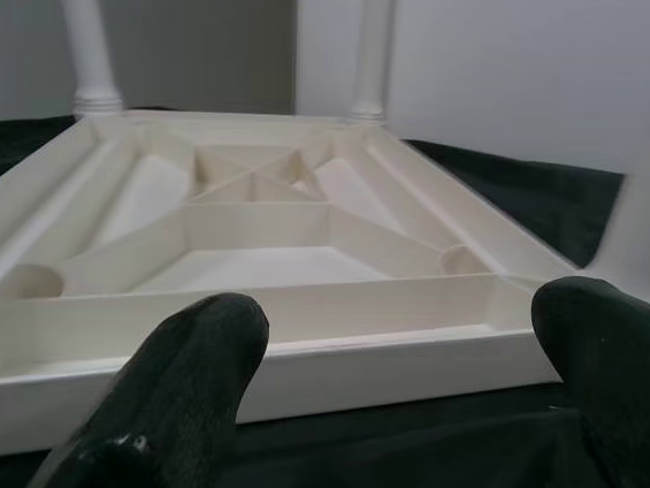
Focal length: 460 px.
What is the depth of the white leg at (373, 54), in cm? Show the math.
Real size: about 4.1 cm
Edges: (358, 53), (389, 55)
Apparent size = sqrt((389 - 358)^2 + (55 - 53)^2) = 31 px
Distance = focal length * real size / apparent size = 460 * 4.1 / 31 = 60.8 cm
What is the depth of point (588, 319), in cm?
8.2
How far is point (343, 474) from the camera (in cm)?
17.3
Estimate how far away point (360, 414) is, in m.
0.191
